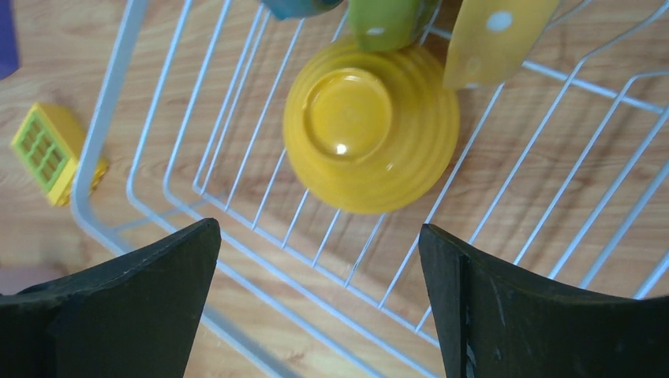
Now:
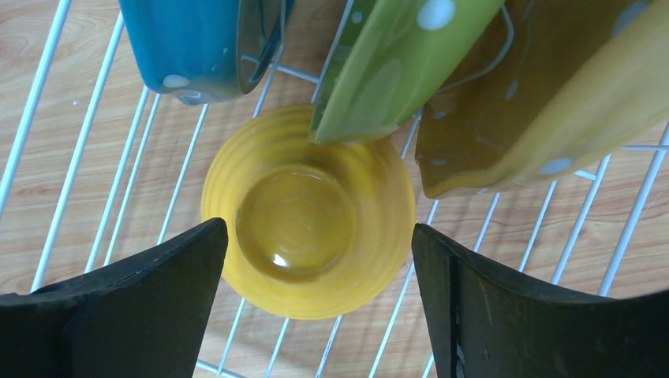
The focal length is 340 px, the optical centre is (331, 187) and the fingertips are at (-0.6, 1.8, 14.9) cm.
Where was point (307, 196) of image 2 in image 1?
[356, 94]
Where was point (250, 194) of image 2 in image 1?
[313, 92]
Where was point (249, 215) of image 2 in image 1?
[311, 108]
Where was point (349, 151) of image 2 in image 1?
[397, 64]
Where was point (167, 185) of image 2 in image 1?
[263, 102]
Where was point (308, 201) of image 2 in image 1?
[357, 98]
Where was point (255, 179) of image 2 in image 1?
[318, 80]
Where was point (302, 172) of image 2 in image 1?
[354, 75]
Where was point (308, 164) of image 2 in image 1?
[360, 69]
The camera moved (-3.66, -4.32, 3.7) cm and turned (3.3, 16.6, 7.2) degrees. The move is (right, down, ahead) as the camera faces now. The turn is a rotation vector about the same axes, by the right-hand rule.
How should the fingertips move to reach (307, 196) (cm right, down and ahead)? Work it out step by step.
Match in image 1: (356, 94)
Lens distortion: small
Corrected for the turn = (356, 94) rotated by (-3.3, -16.6, -7.2) degrees = (246, 117)
Disparity in y = 117 - 196 = -79 px
Pixels from centre = 117 - 187 = -70 px
Depth = (focal length * move down - pixels from centre * move ahead) / disparity = (340 * (-4.32) - (-70) * 3.7) / (-79) = (-1468.8 - (-259)) / (-79) = -1209.8 / (-79) = 15.3 cm
Right of the camera = (x - centre x) * depth / focal length = (307 - 331) * 15.3 / 340 = -1.1 cm
Down from the camera = (y - centre y) * depth / focal length = (196 - 187) * 15.3 / 340 = 0.4 cm
From the fingertips = (right, down, depth) - fingertips = (-1.1, 0.4, 15.3) - (-0.6, 1.8, 14.9) = (-0.5, -1.4, 0.4) cm
Between the fingers? maybe
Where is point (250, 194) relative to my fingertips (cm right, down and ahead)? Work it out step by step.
Match in image 1: (313, 92)
Lens distortion: small
Corrected for the turn = (313, 92) rotated by (-3.3, -16.6, -7.2) degrees = (199, 117)
Disparity in y = 117 - 194 = -77 px
Pixels from centre = 117 - 187 = -70 px
Depth = (focal length * move down - pixels from centre * move ahead) / disparity = (340 * (-4.32) - (-70) * 3.7) / (-77) = (-1468.8 - (-259)) / (-77) = -1209.8 / (-77) = 15.7 cm
Right of the camera = (x - centre x) * depth / focal length = (250 - 331) * 15.7 / 340 = -3.7 cm
Down from the camera = (y - centre y) * depth / focal length = (194 - 187) * 15.7 / 340 = 0.3 cm
From the fingertips = (right, down, depth) - fingertips = (-3.7, 0.3, 15.7) - (-0.6, 1.8, 14.9) = (-3.1, -1.5, 0.8) cm
Between the fingers? no
